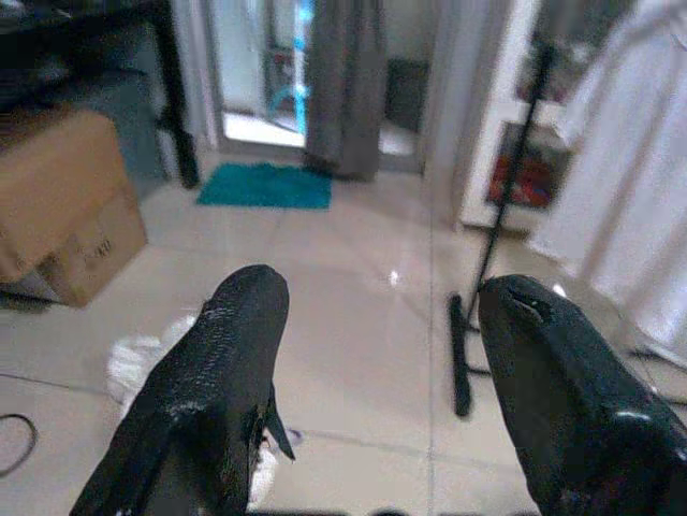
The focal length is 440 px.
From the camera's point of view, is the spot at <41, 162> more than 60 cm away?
yep

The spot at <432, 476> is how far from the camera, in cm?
83.7 cm

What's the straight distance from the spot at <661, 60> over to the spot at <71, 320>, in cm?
132.1 cm

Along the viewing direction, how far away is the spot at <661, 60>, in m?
0.682 m

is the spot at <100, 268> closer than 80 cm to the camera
nope

